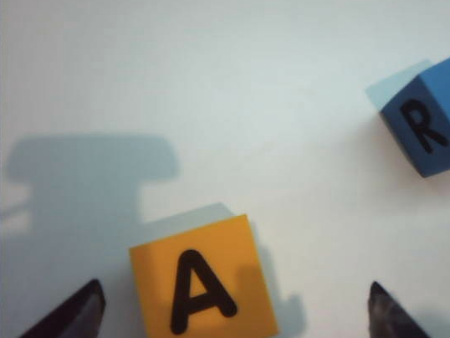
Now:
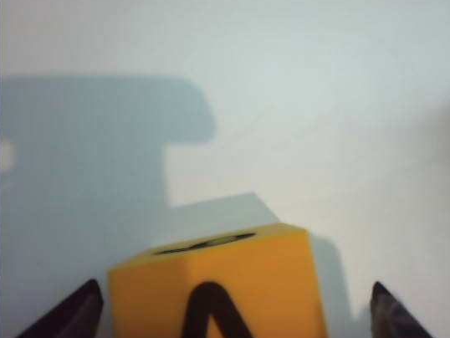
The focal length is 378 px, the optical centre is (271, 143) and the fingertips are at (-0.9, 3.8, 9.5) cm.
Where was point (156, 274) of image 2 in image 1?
[158, 248]
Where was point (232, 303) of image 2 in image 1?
[204, 261]
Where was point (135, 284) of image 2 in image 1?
[146, 254]
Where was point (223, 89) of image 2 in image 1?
[191, 133]
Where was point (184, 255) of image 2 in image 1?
[174, 236]
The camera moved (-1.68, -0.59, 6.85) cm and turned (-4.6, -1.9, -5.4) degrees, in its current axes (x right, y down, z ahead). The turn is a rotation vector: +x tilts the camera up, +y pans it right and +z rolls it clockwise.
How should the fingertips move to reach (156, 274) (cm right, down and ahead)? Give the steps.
In image 1: (158, 248)
Lens distortion: small
Corrected for the turn = (158, 248) rotated by (4.6, 1.9, 5.4) degrees = (166, 205)
Disparity in y = 205 - 274 = -69 px
Pixels from centre = 205 - 143 = 62 px
Depth = (focal length × move down - pixels from centre × move ahead) / disparity = (378 × (-0.59) - 62 × 6.85) / (-69) = (-223.02 - 424.7) / (-69) = -647.72 / (-69) = 9.4 cm
Right of the camera = (x - centre x) × depth / focal length = (156 - 271) × 9.4 / 378 = -2.9 cm
Down from the camera = (y - centre y) × depth / focal length = (274 - 143) × 9.4 / 378 = 3.3 cm
From the fingertips = (right, down, depth) - fingertips = (-2.9, 3.3, 9.4) - (-0.9, 3.8, 9.5) = (-2.0, -0.5, -0.1) cm
Would closing now pinch that exact spot? yes
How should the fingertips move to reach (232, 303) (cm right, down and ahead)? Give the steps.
In image 1: (204, 261)
Lens distortion: small
Corrected for the turn = (204, 261) rotated by (4.6, 1.9, 5.4) degrees = (209, 222)
Disparity in y = 222 - 303 = -81 px
Pixels from centre = 222 - 143 = 79 px
Depth = (focal length × move down - pixels from centre × move ahead) / disparity = (378 × (-0.59) - 79 × 6.85) / (-81) = (-223.02 - 541.15) / (-81) = -764.17 / (-81) = 9.4 cm
Right of the camera = (x - centre x) × depth / focal length = (232 - 271) × 9.4 / 378 = -1.0 cm
Down from the camera = (y - centre y) × depth / focal length = (303 - 143) × 9.4 / 378 = 4.0 cm
From the fingertips = (right, down, depth) - fingertips = (-1.0, 4.0, 9.4) - (-0.9, 3.8, 9.5) = (-0.1, 0.2, -0.1) cm
Would closing now pinch that exact spot? yes
